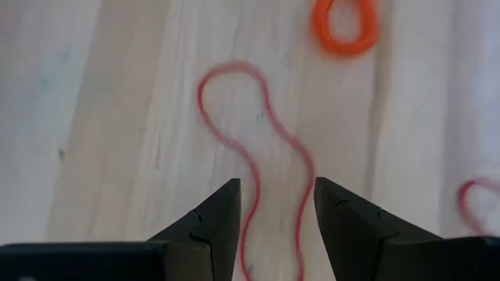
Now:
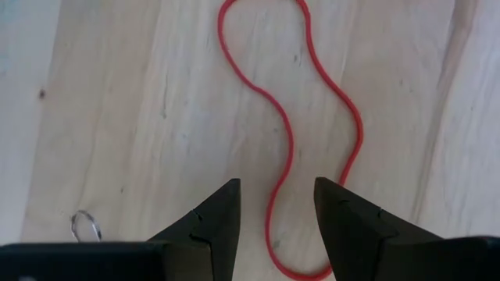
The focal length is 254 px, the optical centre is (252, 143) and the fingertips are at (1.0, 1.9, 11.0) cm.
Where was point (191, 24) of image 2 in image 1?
[178, 97]
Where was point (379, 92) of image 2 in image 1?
[324, 140]
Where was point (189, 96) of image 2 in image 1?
[177, 151]
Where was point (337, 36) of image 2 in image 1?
[288, 100]
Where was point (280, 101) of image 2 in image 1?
[248, 149]
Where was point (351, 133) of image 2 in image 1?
[305, 172]
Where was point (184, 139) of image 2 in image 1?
[173, 183]
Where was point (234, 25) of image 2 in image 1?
[211, 96]
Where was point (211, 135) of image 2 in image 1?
[194, 180]
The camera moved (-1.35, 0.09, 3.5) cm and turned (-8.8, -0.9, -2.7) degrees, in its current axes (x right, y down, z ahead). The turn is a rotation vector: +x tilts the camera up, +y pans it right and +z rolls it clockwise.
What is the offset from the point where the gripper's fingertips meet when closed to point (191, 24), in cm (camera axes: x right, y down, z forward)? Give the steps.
Same point in image 1: (178, 97)
Lens distortion: small
Corrected for the turn = (178, 97) rotated by (8.8, 0.9, 2.7) degrees = (183, 52)
Disparity in y = 52 - 24 = 28 px
Pixels from centre = 52 - 143 = -91 px
Depth = (focal length · move down - pixels from centre · move ahead) / disparity = (254 · 0.09 - (-91) · 3.5) / 28 = (22.86 - (-318.5)) / 28 = 341.36 / 28 = 12.2 cm
Right of the camera = (x - centre x) · depth / focal length = (191 - 252) · 12.2 / 254 = -2.9 cm
Down from the camera = (y - centre y) · depth / focal length = (24 - 143) · 12.2 / 254 = -5.7 cm
Offset = (right, down, depth) - fingertips = (-2.9, -5.7, 12.2) - (1.0, 1.9, 11.0) = (-3.9, -7.6, 1.2) cm
If I closed now, would that point be between the fingertips? no
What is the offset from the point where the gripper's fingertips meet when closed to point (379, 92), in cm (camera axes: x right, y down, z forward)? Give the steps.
Same point in image 1: (324, 140)
Lens distortion: small
Corrected for the turn = (324, 140) rotated by (8.8, 0.9, 2.7) degrees = (330, 104)
Disparity in x = 330 - 379 = -49 px
Pixels from centre = 330 - 252 = 78 px
Depth = (focal length · move right - pixels from centre · move ahead) / disparity = (254 · (-1.35) - 78 · 3.5) / (-49) = (-342.9 - 273) / (-49) = -615.9 / (-49) = 12.6 cm
Right of the camera = (x - centre x) · depth / focal length = (379 - 252) · 12.6 / 254 = 6.3 cm
Down from the camera = (y - centre y) · depth / focal length = (92 - 143) · 12.6 / 254 = -2.5 cm
Offset = (right, down, depth) - fingertips = (6.3, -2.5, 12.6) - (1.0, 1.9, 11.0) = (5.3, -4.4, 1.6) cm
If I closed now, would that point be between the fingertips? no
